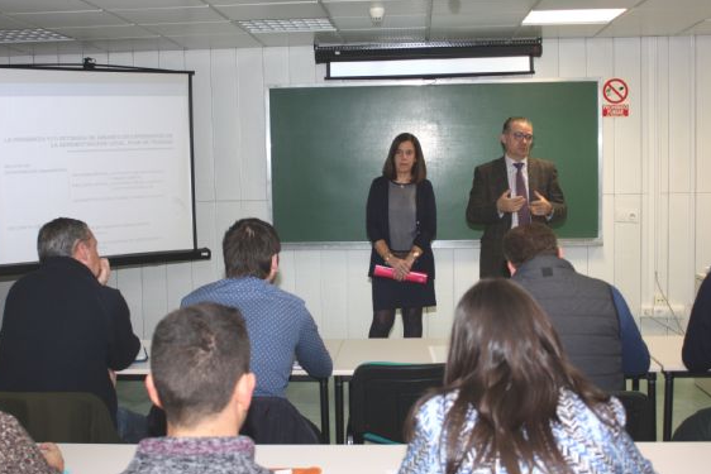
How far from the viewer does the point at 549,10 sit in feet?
15.8

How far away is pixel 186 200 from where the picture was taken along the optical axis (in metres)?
5.85

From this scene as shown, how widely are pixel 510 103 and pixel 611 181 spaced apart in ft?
3.36

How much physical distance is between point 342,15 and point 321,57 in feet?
3.03

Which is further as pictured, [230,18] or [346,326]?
[346,326]

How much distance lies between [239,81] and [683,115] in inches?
139

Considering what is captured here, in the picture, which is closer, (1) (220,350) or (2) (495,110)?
(1) (220,350)

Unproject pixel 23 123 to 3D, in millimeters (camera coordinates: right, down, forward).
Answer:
(-2310, -792, 5109)

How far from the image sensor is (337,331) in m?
6.14

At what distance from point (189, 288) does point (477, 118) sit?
277 centimetres

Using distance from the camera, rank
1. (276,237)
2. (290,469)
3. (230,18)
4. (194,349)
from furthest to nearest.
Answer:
(230,18)
(276,237)
(290,469)
(194,349)

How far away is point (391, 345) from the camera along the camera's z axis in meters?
3.56

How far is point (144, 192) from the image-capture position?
221 inches

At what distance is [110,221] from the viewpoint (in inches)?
217

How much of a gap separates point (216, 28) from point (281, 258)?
1.92 m

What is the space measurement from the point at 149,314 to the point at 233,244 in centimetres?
374

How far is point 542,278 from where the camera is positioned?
8.22ft

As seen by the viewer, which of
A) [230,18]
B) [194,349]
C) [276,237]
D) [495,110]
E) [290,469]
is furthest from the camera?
[495,110]

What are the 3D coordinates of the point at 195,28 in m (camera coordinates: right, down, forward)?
(-1.13, -1.47, 5.17)

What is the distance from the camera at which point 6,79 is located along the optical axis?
16.5 feet

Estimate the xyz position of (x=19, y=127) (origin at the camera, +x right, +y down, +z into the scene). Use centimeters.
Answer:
(-233, -76, 510)

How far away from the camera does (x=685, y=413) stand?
4.72m

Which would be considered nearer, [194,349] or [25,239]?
[194,349]
